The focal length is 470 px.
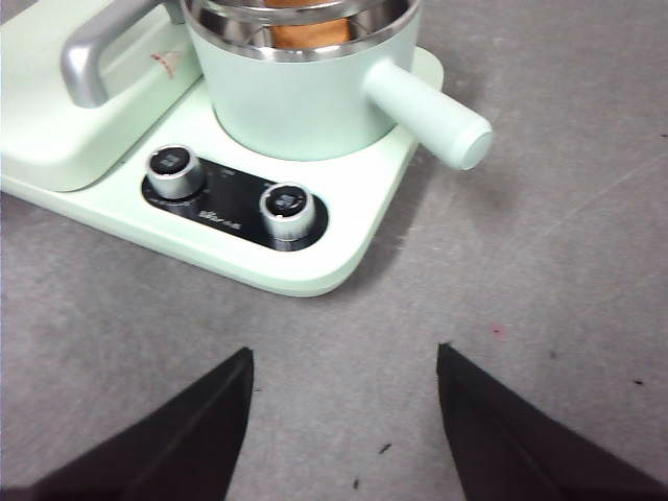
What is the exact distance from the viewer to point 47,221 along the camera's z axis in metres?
0.379

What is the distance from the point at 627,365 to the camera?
30.1 centimetres

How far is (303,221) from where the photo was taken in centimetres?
28.8

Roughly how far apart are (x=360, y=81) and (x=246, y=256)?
5.04 inches

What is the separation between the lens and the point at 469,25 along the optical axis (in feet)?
1.738

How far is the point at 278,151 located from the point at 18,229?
22.3 cm

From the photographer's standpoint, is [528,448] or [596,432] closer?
[528,448]

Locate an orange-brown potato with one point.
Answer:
(311, 34)

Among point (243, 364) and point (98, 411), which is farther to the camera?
point (98, 411)

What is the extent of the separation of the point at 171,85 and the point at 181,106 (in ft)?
0.057

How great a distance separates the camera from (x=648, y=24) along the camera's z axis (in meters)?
0.526

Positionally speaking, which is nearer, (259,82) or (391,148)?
(259,82)

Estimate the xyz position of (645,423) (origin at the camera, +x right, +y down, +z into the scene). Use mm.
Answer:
(180, 104, 280)

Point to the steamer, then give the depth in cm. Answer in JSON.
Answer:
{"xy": [304, 99], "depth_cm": 29.1}

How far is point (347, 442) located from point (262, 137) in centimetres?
20.5

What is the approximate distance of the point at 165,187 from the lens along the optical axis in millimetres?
305

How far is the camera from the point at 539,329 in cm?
31.7

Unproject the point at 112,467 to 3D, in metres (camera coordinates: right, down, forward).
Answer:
(-0.035, 0.033, 0.071)

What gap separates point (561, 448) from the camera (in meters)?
0.075
